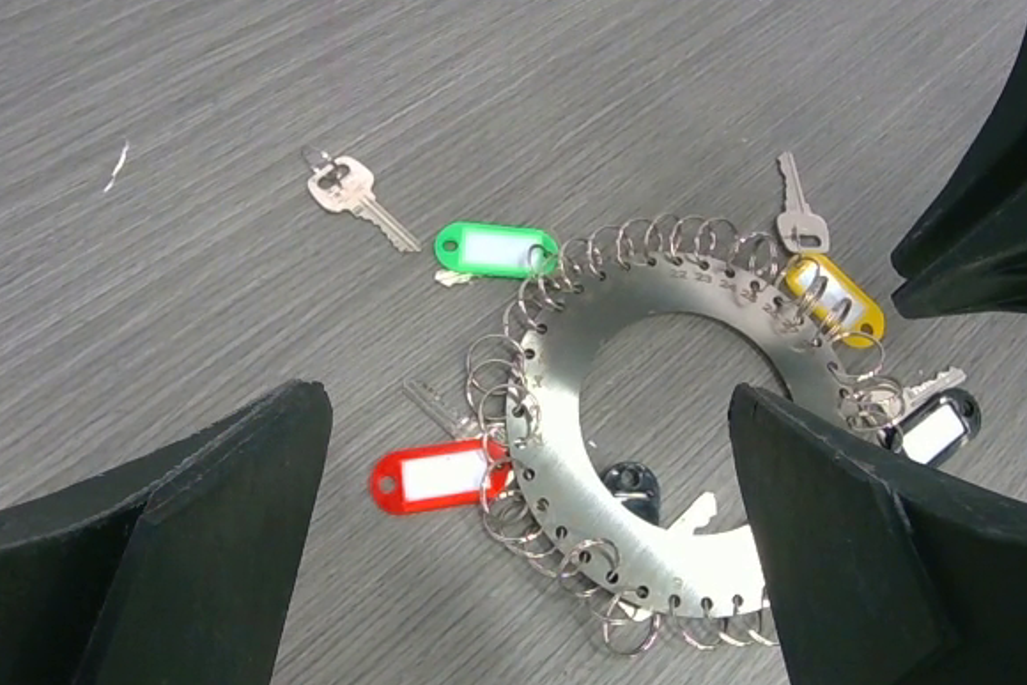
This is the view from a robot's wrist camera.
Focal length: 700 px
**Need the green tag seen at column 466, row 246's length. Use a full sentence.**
The actual length of the green tag seen at column 466, row 246 is close to 4.7 centimetres.

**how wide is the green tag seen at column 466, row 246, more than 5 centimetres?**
no

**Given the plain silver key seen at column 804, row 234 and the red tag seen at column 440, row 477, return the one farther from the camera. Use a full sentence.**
Of the plain silver key seen at column 804, row 234 and the red tag seen at column 440, row 477, the one farther from the camera is the plain silver key.

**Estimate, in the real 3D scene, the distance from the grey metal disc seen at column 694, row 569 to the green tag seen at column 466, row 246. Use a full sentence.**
From the grey metal disc seen at column 694, row 569 to the green tag seen at column 466, row 246 it is 14.5 centimetres.

